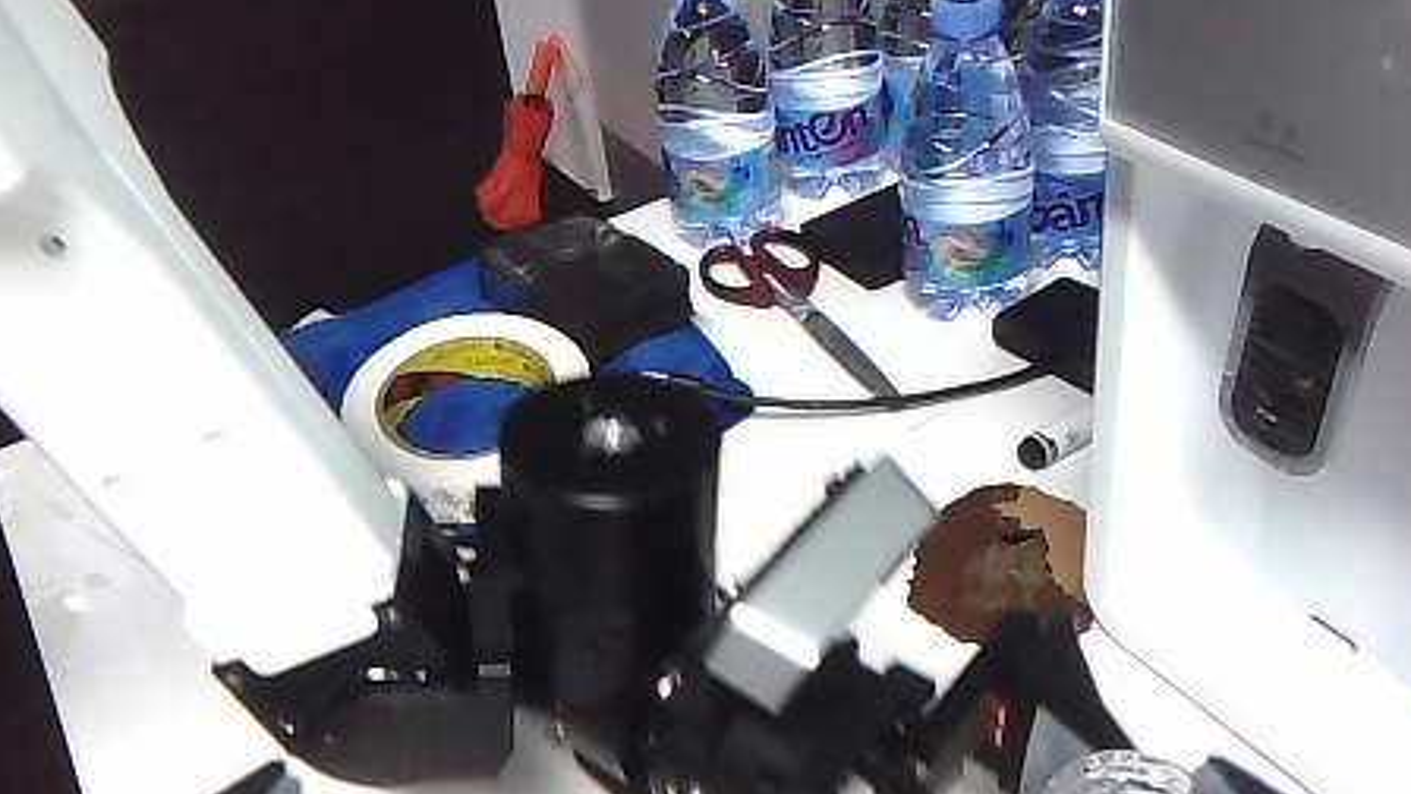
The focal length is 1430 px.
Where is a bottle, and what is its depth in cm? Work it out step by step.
Pixel: (716, 121)
Opposite edges: (656, 98), (766, 86)
Size in pixels = √((766 - 656)² + (98 - 86)²) = 111 px
True size ≈ 6.2 cm
Depth = focal length · true size / size in pixels = 1430 · 6.2 / 111 = 79.9 cm
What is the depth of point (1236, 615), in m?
0.542
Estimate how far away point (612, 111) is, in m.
2.345
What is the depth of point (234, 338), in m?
0.352
